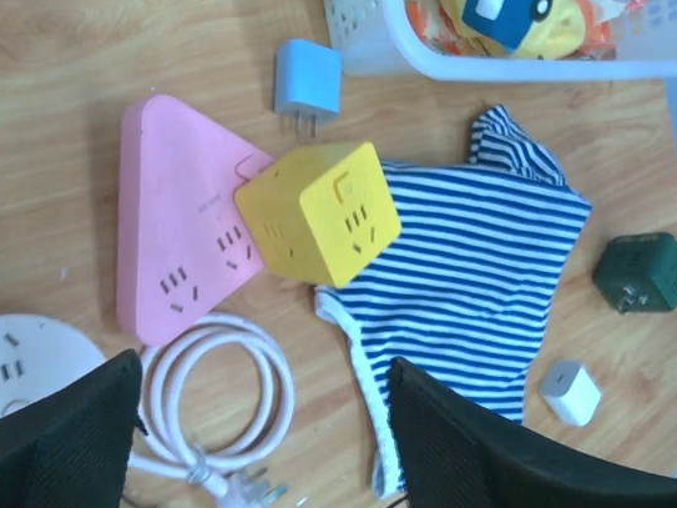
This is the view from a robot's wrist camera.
As the camera sees it, on which side, left or right, is the power strip located at column 190, row 256 free to be touched without a sideways swipe also catching the charger located at column 307, row 99? left
If the power strip located at column 190, row 256 and the yellow cube located at column 318, row 212 were accidentally swapped, on which side of the yellow cube located at column 318, row 212 would the power strip located at column 190, row 256 then be, right or left? right
With pixel x growing to the right, is the x of the green cube located at column 641, row 273 minus the x of the charger located at column 307, row 99 negative or positive? positive
Suppose the lens is sharp at the distance of the power strip located at column 190, row 256. Is the green cube located at column 641, row 273 blurry from being in front of the focus or behind the focus? behind the focus
If the yellow cube located at column 318, row 212 is towed to the left on screen, is it being pulled toward the green cube located at column 641, row 273? no
